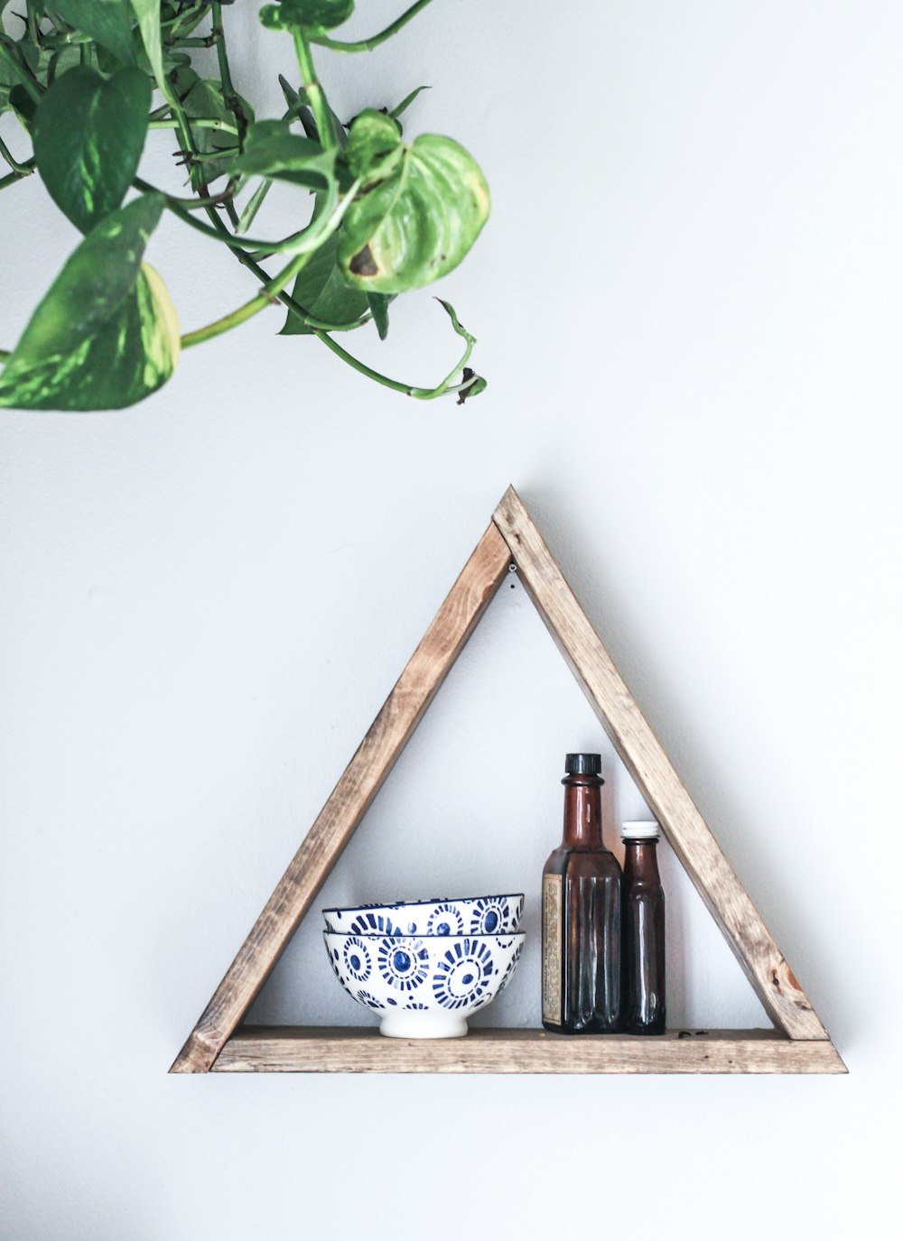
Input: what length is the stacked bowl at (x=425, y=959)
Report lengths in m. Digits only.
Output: 0.111
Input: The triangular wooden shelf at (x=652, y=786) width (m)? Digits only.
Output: 0.346
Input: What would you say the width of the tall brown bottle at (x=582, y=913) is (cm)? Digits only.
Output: 4.6
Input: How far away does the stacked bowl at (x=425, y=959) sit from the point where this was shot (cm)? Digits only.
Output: 100.4
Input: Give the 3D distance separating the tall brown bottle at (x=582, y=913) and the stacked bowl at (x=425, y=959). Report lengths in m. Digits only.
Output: 0.102
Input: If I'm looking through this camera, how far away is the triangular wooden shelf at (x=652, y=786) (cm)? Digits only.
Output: 103.1
